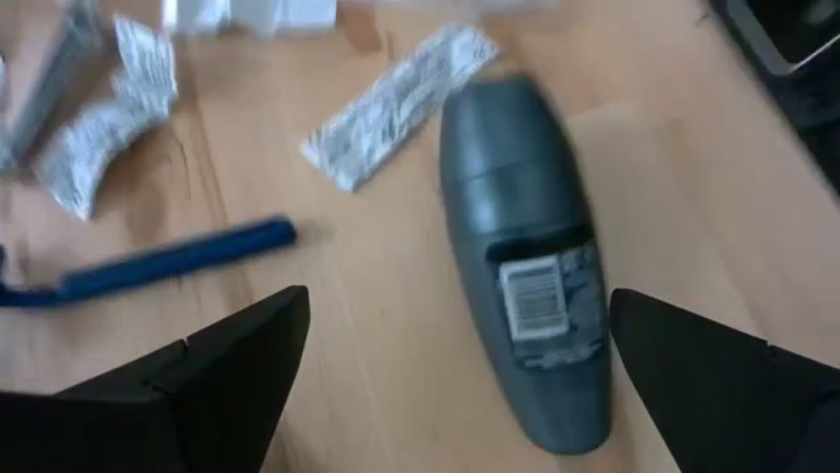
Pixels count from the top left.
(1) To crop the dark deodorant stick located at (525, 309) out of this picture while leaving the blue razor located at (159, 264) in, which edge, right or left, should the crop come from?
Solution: Right.
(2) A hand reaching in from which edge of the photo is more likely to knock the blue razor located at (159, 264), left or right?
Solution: Left.
